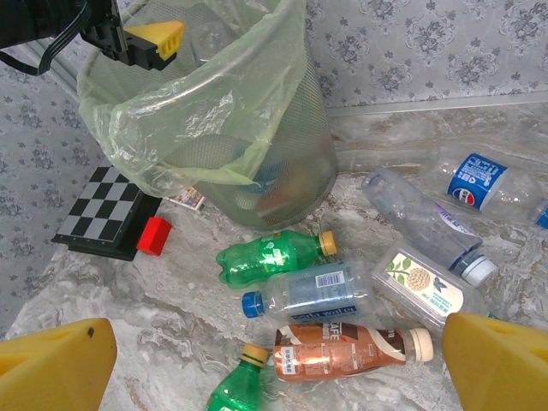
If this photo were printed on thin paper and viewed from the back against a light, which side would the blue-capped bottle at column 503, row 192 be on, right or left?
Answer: Left
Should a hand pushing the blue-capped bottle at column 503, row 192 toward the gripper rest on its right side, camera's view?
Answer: Yes
